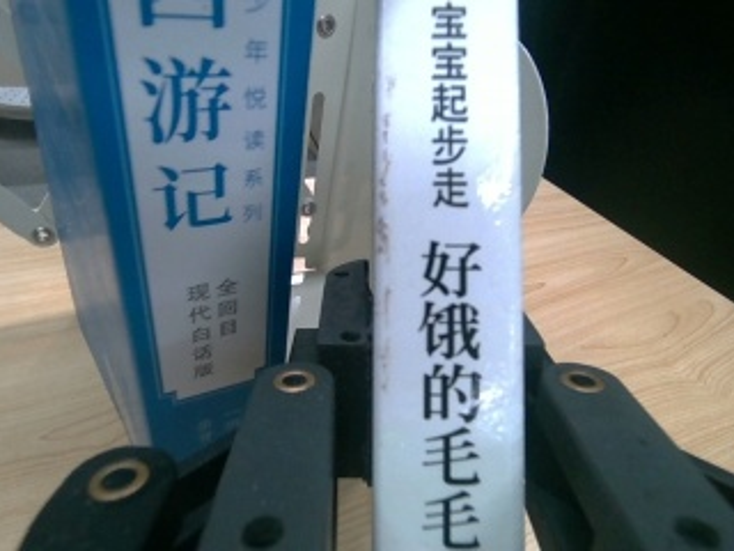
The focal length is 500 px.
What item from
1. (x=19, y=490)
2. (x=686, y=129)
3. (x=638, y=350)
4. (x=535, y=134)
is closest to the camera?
(x=535, y=134)

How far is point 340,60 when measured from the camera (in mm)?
245

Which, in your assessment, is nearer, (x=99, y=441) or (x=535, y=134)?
(x=535, y=134)

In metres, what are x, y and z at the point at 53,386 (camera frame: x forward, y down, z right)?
(0.224, 0.051, -0.144)

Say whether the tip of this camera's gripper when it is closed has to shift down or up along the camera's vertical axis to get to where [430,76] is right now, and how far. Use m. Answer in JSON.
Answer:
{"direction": "up", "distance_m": 0.034}

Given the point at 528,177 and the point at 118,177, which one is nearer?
the point at 118,177

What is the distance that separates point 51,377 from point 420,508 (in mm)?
224

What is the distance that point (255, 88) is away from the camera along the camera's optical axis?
2.54 inches

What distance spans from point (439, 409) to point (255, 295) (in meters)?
0.04

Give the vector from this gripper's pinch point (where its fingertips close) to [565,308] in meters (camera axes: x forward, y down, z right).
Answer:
(0.230, 0.016, 0.128)

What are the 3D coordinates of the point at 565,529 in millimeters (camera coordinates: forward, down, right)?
(66, 34, 26)

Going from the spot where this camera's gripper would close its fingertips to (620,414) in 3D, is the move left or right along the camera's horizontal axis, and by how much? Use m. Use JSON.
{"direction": "right", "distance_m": 0.026}

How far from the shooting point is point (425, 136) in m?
0.07

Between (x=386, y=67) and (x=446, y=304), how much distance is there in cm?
3.4

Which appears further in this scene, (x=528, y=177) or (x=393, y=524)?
(x=528, y=177)

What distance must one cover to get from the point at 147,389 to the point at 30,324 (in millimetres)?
211

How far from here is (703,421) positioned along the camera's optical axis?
28.2 centimetres

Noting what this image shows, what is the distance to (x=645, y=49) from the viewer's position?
2.199ft

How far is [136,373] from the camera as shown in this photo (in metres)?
0.09

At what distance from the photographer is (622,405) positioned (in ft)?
0.22

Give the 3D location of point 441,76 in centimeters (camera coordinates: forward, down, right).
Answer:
(6.9, -2.8, 1.0)

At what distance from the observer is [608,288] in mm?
372

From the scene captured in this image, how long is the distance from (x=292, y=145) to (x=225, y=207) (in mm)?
13

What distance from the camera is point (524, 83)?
159 millimetres

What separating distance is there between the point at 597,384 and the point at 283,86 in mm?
62

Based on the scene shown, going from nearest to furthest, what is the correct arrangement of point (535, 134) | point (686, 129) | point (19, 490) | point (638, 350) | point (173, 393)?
point (173, 393) < point (535, 134) < point (19, 490) < point (638, 350) < point (686, 129)

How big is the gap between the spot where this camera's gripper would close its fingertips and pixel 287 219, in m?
0.04
